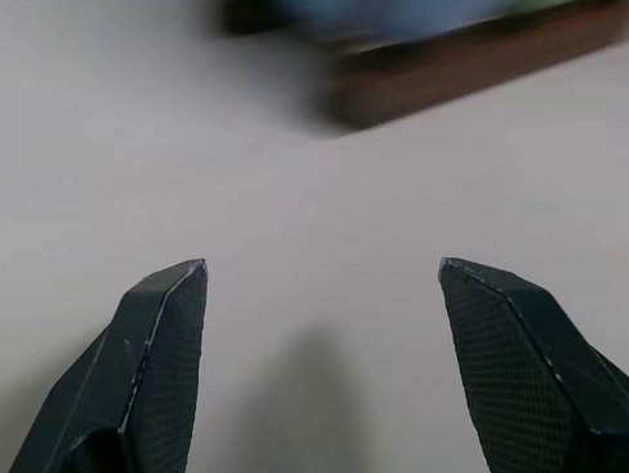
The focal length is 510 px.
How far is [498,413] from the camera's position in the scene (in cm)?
7.9

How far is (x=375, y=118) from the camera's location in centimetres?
20.6

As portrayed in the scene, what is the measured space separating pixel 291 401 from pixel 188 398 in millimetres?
41

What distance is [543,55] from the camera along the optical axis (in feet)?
0.829

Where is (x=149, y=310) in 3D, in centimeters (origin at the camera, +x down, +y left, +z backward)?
(1.1, 2.4, -7.2)

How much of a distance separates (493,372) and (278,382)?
5.6 centimetres

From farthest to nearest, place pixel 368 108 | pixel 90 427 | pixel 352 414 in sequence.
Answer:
pixel 368 108 > pixel 352 414 > pixel 90 427

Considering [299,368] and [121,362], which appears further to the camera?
[299,368]

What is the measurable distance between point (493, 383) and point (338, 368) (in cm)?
5.0

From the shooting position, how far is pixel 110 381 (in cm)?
6.2

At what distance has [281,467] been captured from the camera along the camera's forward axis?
0.106 m

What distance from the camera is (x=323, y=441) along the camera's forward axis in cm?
11.2

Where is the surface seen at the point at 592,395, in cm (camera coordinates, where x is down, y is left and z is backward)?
(2.0, -3.4, -6.4)

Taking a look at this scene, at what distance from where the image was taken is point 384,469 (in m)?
0.108

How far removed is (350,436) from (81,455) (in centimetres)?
7.0

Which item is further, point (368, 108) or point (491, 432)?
point (368, 108)

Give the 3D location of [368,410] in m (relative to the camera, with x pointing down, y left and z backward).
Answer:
(0.040, -0.012, -0.118)

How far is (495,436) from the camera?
0.081 m

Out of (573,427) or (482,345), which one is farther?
(482,345)

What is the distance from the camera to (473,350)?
90 mm

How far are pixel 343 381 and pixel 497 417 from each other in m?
0.049

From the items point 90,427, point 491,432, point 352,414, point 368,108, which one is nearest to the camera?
point 90,427
